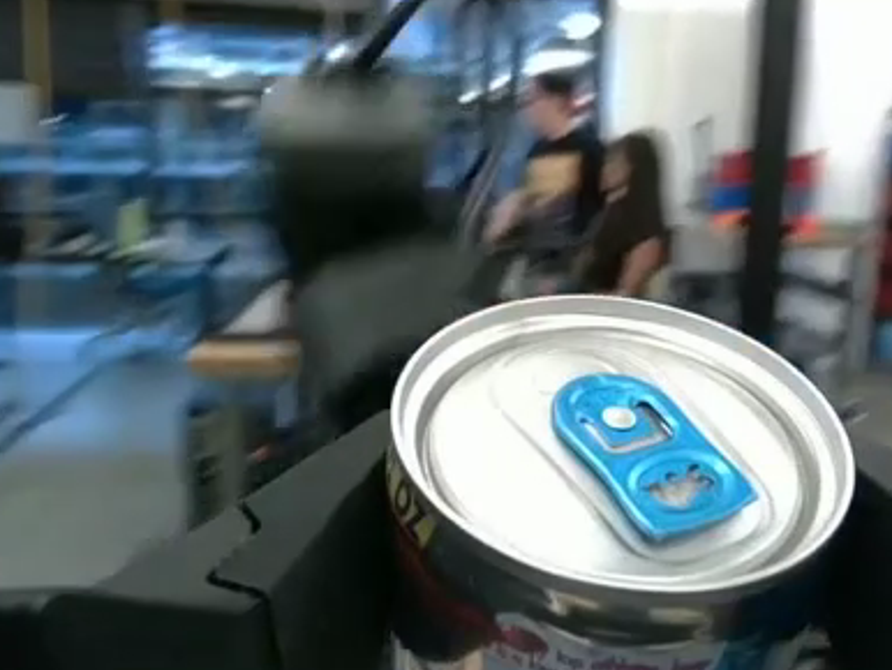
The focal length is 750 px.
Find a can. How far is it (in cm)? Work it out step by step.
Pixel: (558, 620)
Opposite edges: (394, 509), (846, 509)
Apparent size = 846 − 394 = 452 px
Real size ≈ 4.8 cm
Distance = focal length × real size / apparent size = 750 × 4.8 / 452 = 8.0 cm
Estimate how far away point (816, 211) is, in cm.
382.6
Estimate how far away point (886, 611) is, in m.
0.079
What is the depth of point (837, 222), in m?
3.849
